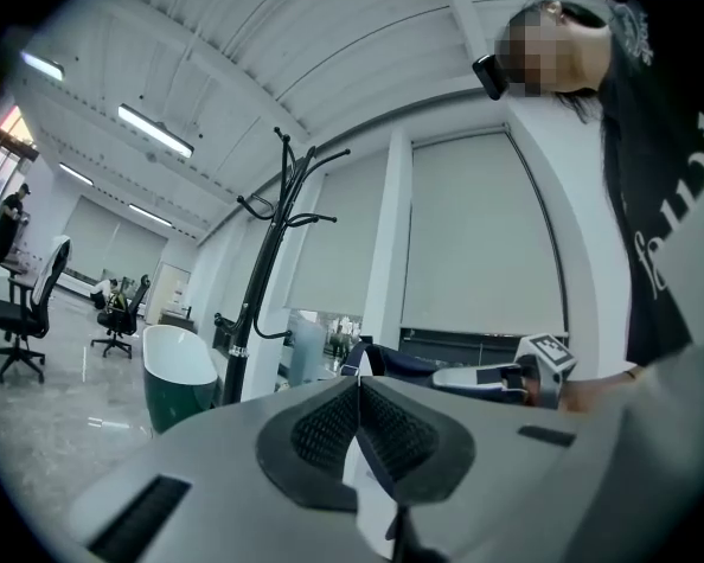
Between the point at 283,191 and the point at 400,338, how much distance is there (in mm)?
837

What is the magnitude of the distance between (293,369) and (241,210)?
9.007 ft

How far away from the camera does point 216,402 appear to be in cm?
125.8

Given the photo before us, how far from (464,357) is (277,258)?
1383mm

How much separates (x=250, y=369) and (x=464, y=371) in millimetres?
1384

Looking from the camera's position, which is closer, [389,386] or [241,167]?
[389,386]

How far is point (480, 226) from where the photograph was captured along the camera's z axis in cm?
79.0

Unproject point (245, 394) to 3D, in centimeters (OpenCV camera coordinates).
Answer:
(-77.2, 80.9, 105.8)

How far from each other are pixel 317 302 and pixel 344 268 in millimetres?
281

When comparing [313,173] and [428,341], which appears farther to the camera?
[313,173]

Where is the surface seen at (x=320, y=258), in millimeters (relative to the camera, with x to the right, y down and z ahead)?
(-224, -161, 1264)

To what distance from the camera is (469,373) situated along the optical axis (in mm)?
161

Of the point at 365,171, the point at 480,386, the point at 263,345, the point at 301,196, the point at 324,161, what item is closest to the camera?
the point at 480,386

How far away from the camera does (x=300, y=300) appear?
123.1 cm

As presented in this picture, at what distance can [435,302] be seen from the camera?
0.803 meters

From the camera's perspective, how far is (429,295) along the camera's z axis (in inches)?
32.67

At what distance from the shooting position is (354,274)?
41.19 inches

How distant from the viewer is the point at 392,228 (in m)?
0.828

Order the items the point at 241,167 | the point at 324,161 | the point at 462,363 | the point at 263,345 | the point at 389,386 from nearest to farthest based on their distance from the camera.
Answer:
the point at 389,386, the point at 324,161, the point at 462,363, the point at 263,345, the point at 241,167

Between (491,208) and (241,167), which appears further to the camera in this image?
(241,167)

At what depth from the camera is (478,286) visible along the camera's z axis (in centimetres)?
71.7

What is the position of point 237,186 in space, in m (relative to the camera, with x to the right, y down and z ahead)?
(-1.876, -1.564, 2.480)

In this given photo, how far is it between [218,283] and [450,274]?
2.909 m
